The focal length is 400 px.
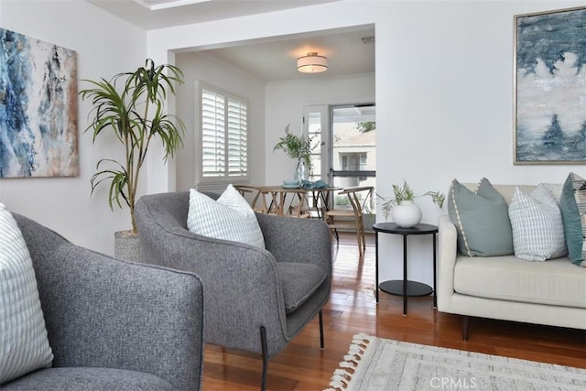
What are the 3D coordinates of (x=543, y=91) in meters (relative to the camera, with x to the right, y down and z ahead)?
(1.79, -0.74, 2.85)

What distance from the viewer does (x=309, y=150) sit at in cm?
607

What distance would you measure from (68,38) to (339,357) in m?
3.16

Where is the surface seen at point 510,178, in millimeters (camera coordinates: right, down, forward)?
(1614, -129, 2963)

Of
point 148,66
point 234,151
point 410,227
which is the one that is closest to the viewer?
point 410,227

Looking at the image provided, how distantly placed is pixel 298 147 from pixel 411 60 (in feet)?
7.96

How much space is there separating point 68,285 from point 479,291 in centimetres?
207

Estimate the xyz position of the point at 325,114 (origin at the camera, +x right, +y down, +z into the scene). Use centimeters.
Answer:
(54, -135, 659)

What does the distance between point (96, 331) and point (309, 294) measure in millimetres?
998

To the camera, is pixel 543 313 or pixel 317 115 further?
pixel 317 115

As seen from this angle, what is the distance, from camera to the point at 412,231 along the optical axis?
279 cm

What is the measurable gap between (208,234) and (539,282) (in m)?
1.77

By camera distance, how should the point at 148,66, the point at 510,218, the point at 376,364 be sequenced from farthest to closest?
the point at 148,66, the point at 510,218, the point at 376,364

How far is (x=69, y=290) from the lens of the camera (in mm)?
1043

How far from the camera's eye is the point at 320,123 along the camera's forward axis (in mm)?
6652

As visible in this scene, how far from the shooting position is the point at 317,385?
71.8 inches

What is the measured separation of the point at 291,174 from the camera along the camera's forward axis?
674cm

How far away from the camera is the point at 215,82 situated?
18.0ft

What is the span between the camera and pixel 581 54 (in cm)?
276

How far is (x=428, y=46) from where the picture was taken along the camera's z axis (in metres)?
3.14

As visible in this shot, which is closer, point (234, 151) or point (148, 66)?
point (148, 66)

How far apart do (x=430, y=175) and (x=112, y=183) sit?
2.62m
